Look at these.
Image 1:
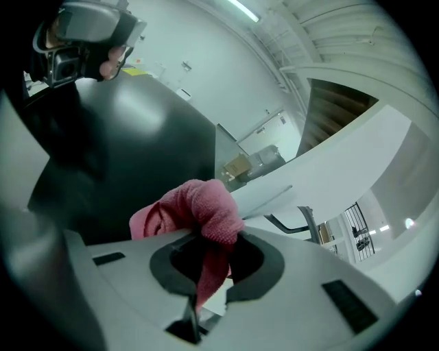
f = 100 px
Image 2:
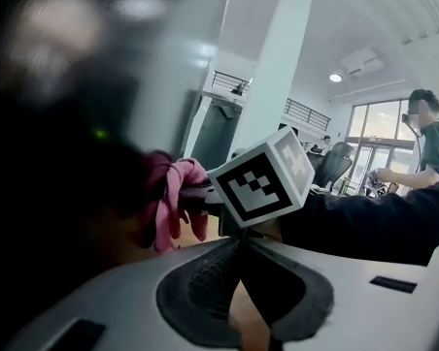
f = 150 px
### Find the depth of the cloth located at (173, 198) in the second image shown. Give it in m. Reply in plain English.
The cloth located at (173, 198) in the second image shown has a depth from the camera of 0.20m.

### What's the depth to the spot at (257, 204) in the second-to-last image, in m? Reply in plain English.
In camera coordinates, the spot at (257, 204) in the second-to-last image has a depth of 1.18m.

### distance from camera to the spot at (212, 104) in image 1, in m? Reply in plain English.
Relative to the camera, the spot at (212, 104) in image 1 sits at a depth of 2.80m.

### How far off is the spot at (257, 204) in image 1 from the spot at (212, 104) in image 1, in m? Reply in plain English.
Between the spot at (212, 104) in image 1 and the spot at (257, 204) in image 1, the distance is 3.03m.

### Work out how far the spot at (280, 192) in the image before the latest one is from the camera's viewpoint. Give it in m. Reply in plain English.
Along the camera's viewing axis, the spot at (280, 192) in the image before the latest one is 1.01m out.

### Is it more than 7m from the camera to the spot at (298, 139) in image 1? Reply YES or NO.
NO.

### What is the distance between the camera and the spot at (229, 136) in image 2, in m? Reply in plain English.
The camera sees the spot at (229, 136) in image 2 at a depth of 1.22m.

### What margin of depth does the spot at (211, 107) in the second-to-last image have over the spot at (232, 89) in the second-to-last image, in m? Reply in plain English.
Relative to the spot at (232, 89) in the second-to-last image, the spot at (211, 107) in the second-to-last image is further back by 0.41m.

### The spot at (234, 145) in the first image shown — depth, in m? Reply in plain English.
Judging by eye, the spot at (234, 145) in the first image shown is 3.61m from the camera.

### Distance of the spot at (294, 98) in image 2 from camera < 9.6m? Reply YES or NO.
YES.

